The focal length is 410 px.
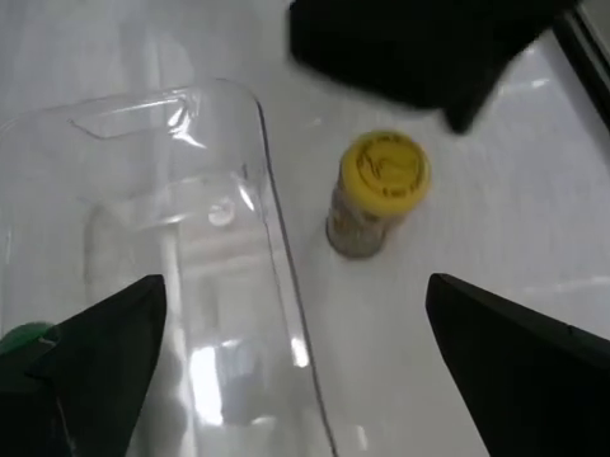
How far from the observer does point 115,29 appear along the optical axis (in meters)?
0.40

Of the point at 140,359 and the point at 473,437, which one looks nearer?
the point at 140,359

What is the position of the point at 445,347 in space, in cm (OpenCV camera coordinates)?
(3.3, 2.9, 10.3)

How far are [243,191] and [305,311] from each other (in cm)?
11.2

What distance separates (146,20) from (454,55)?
1.249 ft

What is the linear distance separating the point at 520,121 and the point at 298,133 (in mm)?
192

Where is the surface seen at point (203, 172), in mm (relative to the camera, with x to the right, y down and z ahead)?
(-87, -48, 349)

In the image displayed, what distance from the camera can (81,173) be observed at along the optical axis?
345mm

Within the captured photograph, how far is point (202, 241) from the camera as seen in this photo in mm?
327

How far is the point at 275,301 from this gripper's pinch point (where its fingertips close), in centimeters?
20.9

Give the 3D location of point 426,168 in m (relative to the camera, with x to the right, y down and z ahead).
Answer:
(0.066, -0.033, 0.234)

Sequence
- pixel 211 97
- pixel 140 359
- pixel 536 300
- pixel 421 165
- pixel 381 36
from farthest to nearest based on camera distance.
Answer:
pixel 211 97 → pixel 536 300 → pixel 421 165 → pixel 381 36 → pixel 140 359

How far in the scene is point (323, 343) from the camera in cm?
30.5

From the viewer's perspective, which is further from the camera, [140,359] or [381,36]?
[381,36]

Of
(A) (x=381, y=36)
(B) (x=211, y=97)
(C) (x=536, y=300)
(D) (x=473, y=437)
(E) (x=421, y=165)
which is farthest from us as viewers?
(B) (x=211, y=97)

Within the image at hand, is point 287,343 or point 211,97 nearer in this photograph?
point 287,343

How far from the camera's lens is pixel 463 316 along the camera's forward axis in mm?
95

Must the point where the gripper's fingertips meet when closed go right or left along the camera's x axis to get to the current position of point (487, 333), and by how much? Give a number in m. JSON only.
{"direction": "right", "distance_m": 0.036}

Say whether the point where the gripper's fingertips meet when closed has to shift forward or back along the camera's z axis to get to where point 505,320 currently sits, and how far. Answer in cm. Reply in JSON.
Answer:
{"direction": "back", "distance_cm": 2.8}

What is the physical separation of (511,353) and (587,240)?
0.31 metres

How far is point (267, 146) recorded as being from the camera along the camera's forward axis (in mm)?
359

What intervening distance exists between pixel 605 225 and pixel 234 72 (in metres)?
0.34

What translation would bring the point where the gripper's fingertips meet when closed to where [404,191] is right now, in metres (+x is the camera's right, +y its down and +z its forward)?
(0.053, -0.039, 0.118)

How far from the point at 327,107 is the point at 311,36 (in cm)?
23.9

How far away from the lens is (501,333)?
83mm

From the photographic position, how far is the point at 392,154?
23.4 cm

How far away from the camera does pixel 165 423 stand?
0.925 ft
